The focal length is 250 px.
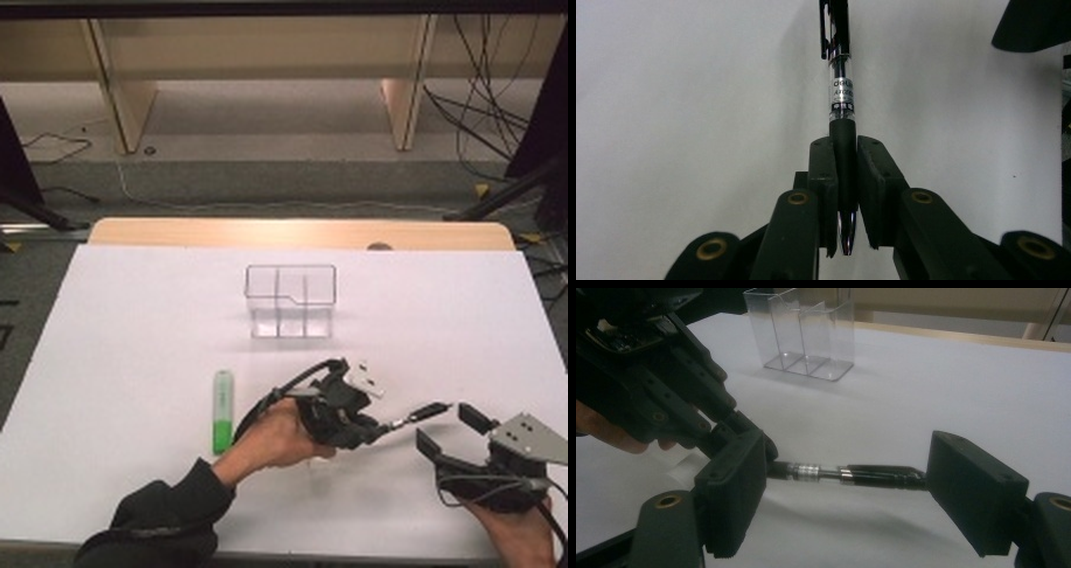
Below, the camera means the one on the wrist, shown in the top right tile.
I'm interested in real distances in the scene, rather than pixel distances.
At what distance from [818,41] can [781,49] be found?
2.7 centimetres

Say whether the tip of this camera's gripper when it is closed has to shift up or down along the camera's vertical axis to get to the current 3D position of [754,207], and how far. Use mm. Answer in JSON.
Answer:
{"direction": "down", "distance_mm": 28}

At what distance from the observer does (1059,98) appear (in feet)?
0.611

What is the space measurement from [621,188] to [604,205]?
0.42 inches

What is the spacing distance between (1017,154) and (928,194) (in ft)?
0.450

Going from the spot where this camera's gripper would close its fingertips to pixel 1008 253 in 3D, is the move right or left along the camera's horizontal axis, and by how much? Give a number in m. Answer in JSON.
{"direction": "right", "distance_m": 0.030}

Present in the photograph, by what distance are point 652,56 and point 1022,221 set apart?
0.823ft

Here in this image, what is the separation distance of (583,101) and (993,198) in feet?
0.818

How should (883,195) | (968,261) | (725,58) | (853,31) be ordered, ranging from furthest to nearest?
1. (853,31)
2. (725,58)
3. (883,195)
4. (968,261)

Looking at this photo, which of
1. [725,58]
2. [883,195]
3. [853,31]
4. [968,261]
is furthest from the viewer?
[853,31]

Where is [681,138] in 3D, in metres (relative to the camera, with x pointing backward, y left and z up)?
(-0.145, 0.082, 0.001)

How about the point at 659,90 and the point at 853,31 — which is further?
the point at 853,31

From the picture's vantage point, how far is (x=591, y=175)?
13.2 centimetres

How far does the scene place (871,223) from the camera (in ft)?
0.250

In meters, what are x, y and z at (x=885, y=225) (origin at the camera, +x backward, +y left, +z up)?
(-0.074, -0.018, -0.025)

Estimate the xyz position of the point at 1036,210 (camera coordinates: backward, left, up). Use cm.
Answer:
(-15.2, -12.9, -4.3)

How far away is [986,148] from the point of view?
6.46 inches

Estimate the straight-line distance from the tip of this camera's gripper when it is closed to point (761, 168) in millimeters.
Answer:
54

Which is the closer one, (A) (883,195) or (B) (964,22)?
(A) (883,195)

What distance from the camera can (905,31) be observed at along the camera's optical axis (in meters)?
0.195

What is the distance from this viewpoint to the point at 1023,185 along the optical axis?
0.515ft

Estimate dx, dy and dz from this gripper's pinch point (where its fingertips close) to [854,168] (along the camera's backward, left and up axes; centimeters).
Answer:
(2.2, -0.2, -0.3)

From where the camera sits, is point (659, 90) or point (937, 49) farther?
point (937, 49)

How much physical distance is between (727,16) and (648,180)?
12.2 centimetres

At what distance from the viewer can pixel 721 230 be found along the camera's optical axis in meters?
0.129

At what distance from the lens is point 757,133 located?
5.95 inches

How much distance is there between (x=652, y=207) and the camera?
0.130 m
